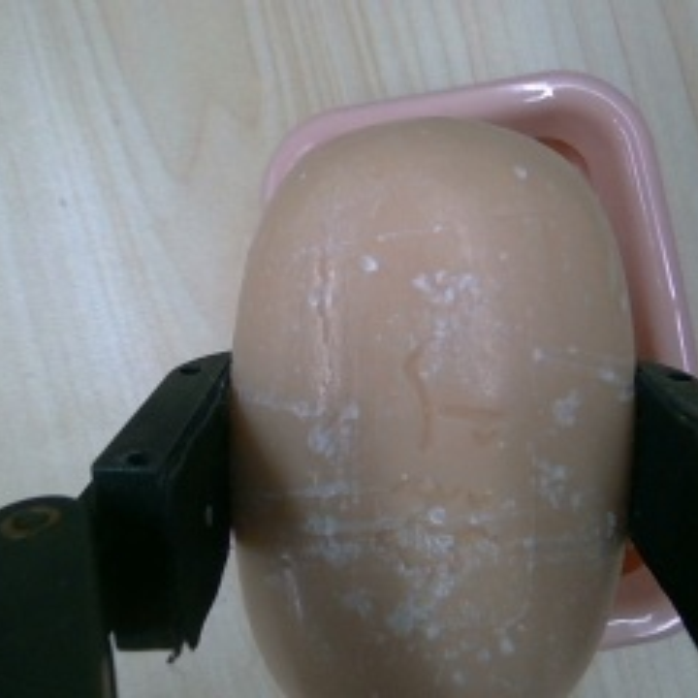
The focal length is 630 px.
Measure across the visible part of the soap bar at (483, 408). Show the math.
True size ≈ 5.3 cm
Edge pixels: (234, 408), (632, 408)
Size in pixels = 632 - 234 = 398 px
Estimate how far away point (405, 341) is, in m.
0.075
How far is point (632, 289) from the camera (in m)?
0.137
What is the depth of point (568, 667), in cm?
7.8
